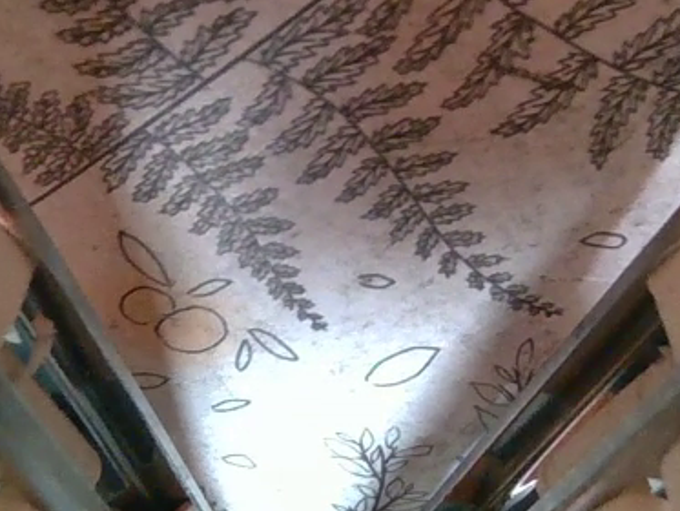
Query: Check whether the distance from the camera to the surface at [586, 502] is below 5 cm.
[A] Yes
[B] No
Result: [B] No
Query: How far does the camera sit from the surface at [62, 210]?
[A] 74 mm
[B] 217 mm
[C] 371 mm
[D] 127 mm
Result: [A] 74 mm
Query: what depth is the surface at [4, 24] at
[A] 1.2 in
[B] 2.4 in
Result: [B] 2.4 in
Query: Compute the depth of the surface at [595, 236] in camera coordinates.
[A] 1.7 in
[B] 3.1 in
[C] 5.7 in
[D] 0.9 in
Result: [B] 3.1 in
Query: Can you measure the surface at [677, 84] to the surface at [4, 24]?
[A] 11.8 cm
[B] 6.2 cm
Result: [B] 6.2 cm
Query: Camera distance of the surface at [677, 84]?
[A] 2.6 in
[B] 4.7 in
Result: [A] 2.6 in
